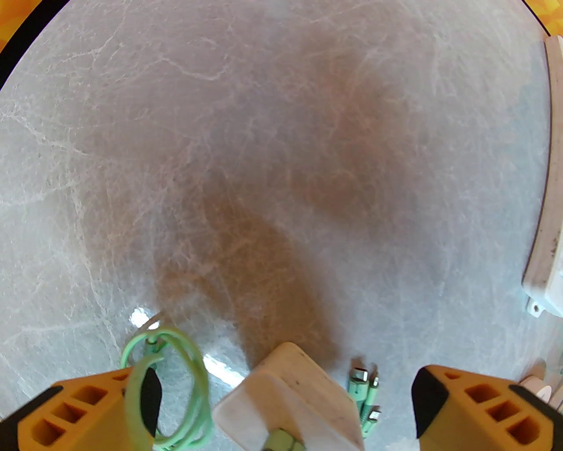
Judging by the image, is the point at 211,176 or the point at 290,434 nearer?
the point at 290,434

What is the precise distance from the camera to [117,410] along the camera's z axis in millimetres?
60

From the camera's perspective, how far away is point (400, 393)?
0.520 feet

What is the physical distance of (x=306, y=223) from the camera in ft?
0.452

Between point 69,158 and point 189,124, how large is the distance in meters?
0.068

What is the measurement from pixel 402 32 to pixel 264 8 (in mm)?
84

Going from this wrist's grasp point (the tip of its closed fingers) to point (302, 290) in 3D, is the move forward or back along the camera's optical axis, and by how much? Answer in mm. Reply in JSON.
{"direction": "forward", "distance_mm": 50}

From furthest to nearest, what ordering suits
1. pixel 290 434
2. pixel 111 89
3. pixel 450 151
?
pixel 450 151, pixel 111 89, pixel 290 434

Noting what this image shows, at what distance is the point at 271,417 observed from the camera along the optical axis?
89 mm

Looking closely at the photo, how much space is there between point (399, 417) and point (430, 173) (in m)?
0.162

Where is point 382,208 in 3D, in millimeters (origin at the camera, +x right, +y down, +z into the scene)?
(52, -14, 142)

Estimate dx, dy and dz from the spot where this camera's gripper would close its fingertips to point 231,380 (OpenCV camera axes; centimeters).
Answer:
(-2.0, 3.2, 5.1)

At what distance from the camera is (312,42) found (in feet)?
0.420

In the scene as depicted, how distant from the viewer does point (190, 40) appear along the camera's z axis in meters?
0.120

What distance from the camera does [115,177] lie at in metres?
0.123

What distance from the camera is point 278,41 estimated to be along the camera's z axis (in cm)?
12.6

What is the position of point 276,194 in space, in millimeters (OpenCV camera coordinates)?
(-1, -19, 134)

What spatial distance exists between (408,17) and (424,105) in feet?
0.218

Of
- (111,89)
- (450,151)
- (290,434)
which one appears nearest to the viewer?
(290,434)

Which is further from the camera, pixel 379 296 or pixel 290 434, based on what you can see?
pixel 379 296

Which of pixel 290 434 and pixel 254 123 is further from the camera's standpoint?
pixel 254 123

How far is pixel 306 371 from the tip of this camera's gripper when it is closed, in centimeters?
3.1

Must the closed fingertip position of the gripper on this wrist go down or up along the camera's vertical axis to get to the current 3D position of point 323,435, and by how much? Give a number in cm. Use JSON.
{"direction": "down", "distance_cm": 2.4}

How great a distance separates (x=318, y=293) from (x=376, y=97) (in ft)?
0.345

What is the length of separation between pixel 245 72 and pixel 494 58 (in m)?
0.196

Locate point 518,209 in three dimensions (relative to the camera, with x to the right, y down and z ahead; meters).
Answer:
(0.176, -0.019, 0.158)

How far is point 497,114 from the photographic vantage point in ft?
0.485
